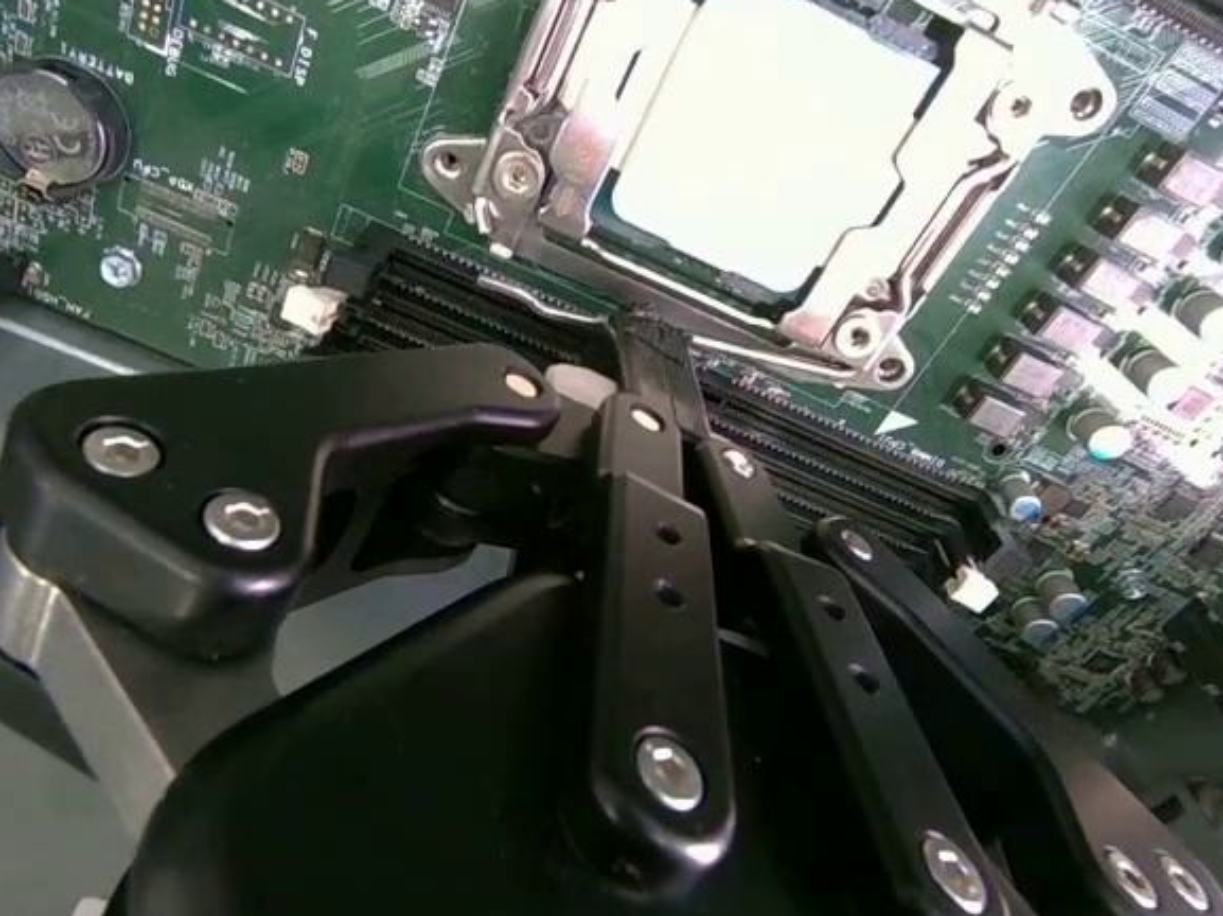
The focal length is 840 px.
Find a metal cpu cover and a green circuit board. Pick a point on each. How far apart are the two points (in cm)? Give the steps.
Metal cpu cover: at (821, 162), depth: about 14.0 cm
Green circuit board: at (285, 77), depth: about 14.5 cm
Difference in the image plane: about 9.3 cm
Depth difference = 14.5 - 14.0 = 0.5 cm
Straight-line distance = sqrt(difference in the image plane^2 + depth difference^2) = sqrt(9.3^2 + 0.5^2) = 9.3 cm
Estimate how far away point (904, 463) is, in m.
0.176
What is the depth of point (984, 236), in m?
0.152
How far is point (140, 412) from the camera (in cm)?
7.8
